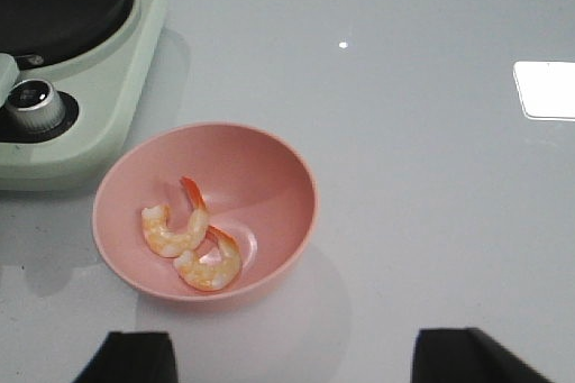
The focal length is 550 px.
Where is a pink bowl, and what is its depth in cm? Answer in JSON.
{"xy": [256, 183], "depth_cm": 38.4}
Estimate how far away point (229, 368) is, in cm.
33.2
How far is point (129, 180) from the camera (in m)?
0.356
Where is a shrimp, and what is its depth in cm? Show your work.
Pixel: (207, 276)
Endpoints: (188, 284), (234, 240)
Size in the image = sqrt((234 - 188)^2 + (284 - 240)^2) = 64 px
Real size ≈ 4.4 cm
Distance from the camera = focal length * real size / size in the image = 550 * 4.4 / 64 = 37.8 cm
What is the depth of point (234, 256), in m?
0.367
